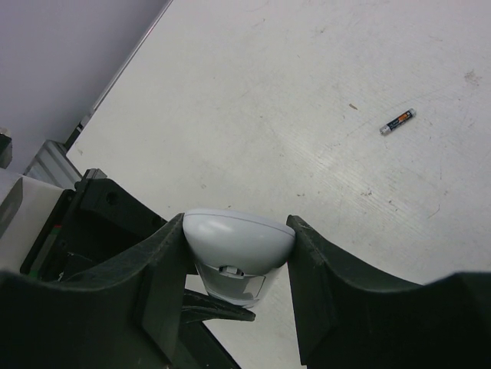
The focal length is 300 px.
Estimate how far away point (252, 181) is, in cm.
41.6
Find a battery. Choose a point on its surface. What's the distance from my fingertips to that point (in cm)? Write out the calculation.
Where the fingertips would meet: at (237, 221), depth ~ 14.9 cm
Battery: at (404, 117), depth ~ 34.9 cm
Ahead = object depth - fingertip depth = 34.9 - 14.9 = 20.0 cm
Right of the fingertips ~ 19.0 cm
Down from the fingertips ~ -9.6 cm
Straight-line distance = sqrt(ahead**2 + right**2 + down**2) = sqrt(20.0**2 + 19.0**2 + (-9.6)**2) = 29.2 cm
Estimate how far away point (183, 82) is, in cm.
49.6
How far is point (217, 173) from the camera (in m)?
0.440
